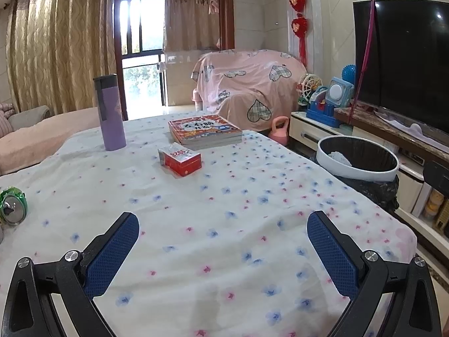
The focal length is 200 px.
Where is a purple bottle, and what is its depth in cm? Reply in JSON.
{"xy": [110, 111], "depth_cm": 43.7}
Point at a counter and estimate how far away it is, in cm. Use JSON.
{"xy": [217, 201], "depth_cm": 29.7}
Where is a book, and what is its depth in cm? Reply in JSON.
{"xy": [205, 132], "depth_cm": 49.5}
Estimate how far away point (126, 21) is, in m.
2.844
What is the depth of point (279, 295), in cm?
15.1
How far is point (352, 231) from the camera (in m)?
0.213
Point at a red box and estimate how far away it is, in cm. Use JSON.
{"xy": [181, 158], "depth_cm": 36.8}
